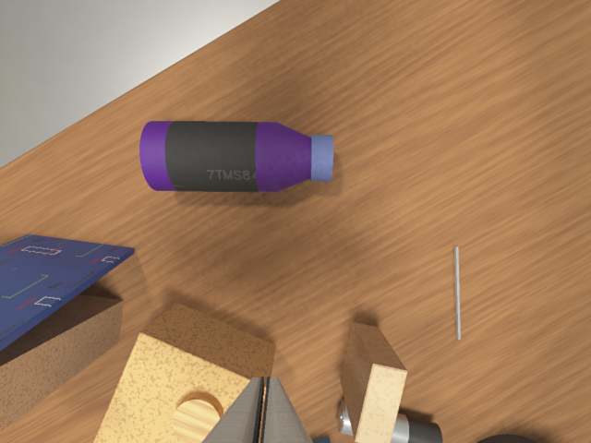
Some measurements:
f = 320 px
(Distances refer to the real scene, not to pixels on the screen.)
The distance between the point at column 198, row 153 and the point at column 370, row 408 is 0.173 m.
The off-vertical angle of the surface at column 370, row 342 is 0°.
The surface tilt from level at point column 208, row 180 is 48°.
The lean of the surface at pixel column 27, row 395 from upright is 0°.
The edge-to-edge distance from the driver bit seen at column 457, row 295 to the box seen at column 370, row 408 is 0.057 m.
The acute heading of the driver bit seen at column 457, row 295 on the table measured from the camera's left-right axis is 87°.
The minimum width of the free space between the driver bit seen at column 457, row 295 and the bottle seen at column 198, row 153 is 0.105 m.
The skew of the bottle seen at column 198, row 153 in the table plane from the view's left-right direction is 1°.
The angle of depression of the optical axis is 87°.
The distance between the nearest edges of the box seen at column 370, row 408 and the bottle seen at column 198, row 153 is 0.104 m.
